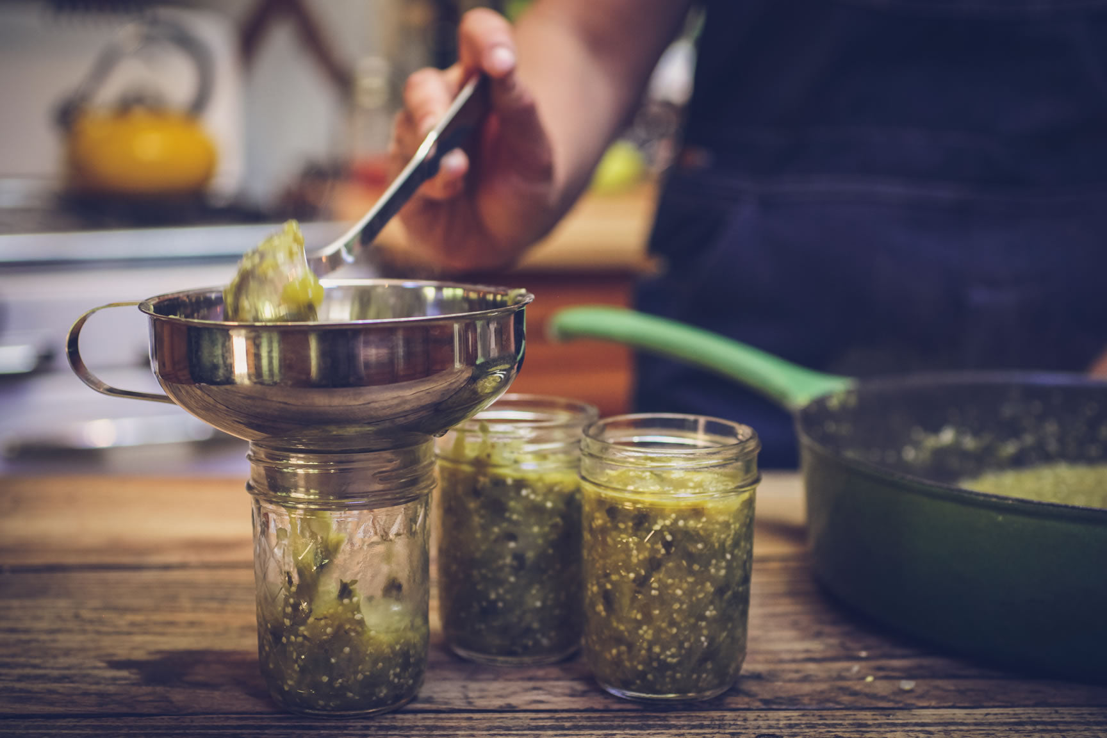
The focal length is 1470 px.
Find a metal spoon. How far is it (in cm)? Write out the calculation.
Location: (410, 177)
Opposite edges: (321, 275), (487, 82)
Span in the image = √((487 - 321)² + (275 - 82)²) = 255 px
Actual span ≈ 11.1 cm
Depth = focal length × actual span / span in the image = 1470 × 11.1 / 255 = 64.0 cm
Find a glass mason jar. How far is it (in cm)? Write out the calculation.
Location: (667, 553)
Opposite edges: (664, 699), (671, 416)
Span in the image = √((671 - 664)² + (699 - 416)²) = 283 px
Actual span ≈ 11.1 cm
Depth = focal length × actual span / span in the image = 1470 × 11.1 / 283 = 57.7 cm
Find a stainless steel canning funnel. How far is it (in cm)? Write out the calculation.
Location: (332, 363)
Opposite edges: (77, 373), (521, 353)
Span in the image = √((521 - 77)² + (373 - 353)²) = 444 px
Actual span ≈ 16.0 cm
Depth = focal length × actual span / span in the image = 1470 × 16.0 / 444 = 53.0 cm
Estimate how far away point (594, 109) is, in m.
0.90
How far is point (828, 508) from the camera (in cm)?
64.0
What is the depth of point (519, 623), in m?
0.61
